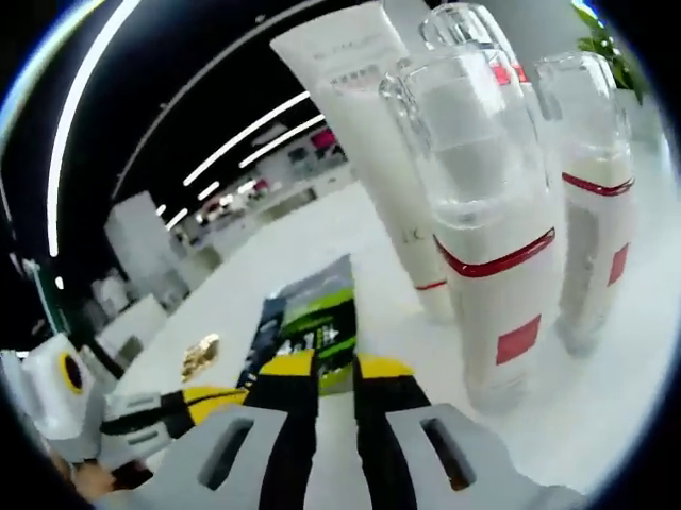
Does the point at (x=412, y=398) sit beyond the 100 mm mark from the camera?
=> no
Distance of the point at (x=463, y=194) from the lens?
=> 39 mm
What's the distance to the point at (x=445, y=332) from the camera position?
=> 121 mm
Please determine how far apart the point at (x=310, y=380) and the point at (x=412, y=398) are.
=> 41 mm
